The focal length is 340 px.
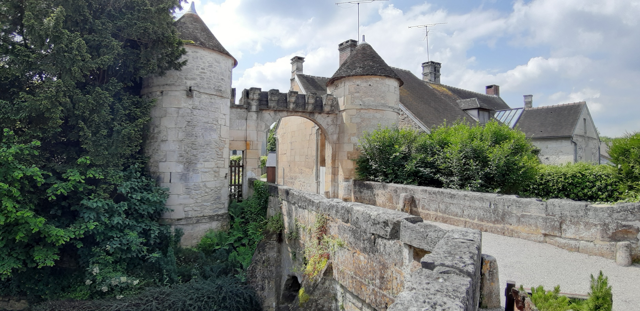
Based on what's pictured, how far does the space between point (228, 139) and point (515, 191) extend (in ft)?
25.4

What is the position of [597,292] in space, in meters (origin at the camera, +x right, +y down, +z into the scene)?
(2.20, 1.09, 2.67)

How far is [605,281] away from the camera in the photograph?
267 centimetres

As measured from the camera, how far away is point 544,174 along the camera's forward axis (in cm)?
1048

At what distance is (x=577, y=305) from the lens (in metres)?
2.90

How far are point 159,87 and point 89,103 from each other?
193 centimetres

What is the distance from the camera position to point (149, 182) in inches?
309

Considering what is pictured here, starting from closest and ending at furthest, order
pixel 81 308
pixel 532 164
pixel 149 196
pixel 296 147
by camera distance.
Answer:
pixel 81 308 < pixel 149 196 < pixel 532 164 < pixel 296 147

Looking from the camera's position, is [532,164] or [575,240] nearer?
[575,240]

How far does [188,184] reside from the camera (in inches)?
324

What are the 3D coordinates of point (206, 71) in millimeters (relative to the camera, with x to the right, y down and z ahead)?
(-2877, -2148, 8602)

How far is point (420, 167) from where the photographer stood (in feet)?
31.0

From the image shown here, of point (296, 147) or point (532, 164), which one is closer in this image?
point (532, 164)

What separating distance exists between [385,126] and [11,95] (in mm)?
9425

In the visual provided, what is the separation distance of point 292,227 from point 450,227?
10.5ft

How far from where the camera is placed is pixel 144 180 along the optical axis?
777 cm

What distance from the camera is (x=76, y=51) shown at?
622cm

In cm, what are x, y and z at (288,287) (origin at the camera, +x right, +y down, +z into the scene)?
(-73, 305, 784)

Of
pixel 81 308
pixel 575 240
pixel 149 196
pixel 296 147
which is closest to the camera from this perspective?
pixel 575 240

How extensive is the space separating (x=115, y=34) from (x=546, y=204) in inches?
359

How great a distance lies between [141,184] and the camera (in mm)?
7648

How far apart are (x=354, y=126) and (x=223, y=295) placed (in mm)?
6503

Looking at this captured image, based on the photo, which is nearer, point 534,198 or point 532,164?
point 534,198
